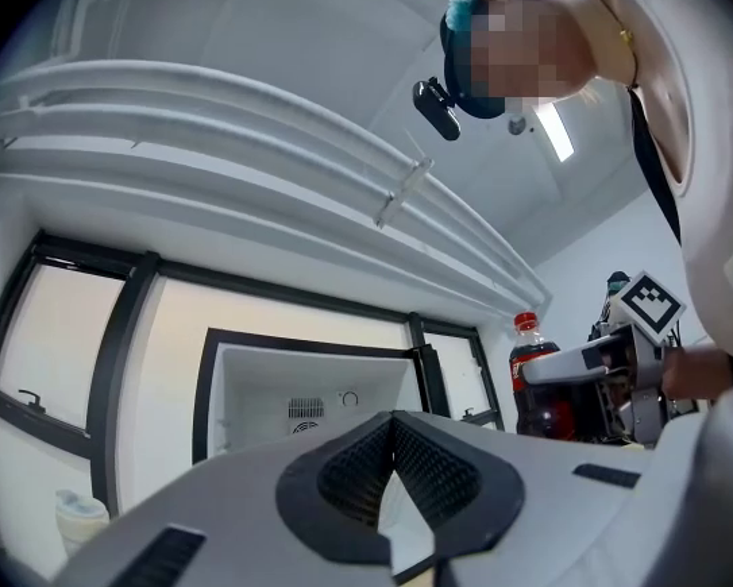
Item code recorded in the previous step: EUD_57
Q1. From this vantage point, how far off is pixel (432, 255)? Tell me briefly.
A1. 1.37 meters, roughly.

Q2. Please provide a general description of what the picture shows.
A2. A wide-angle view over a gripper's dark jaws shows an open white box-shaped compartment in front of black-framed windows, with a person at the right and a bottle of dark liquid with a red cap beside a second gripper.

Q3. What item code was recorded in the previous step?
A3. EUD_57

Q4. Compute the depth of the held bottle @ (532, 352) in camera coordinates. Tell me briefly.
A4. Maybe 0.17 meters.

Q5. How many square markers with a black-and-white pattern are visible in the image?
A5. One marker

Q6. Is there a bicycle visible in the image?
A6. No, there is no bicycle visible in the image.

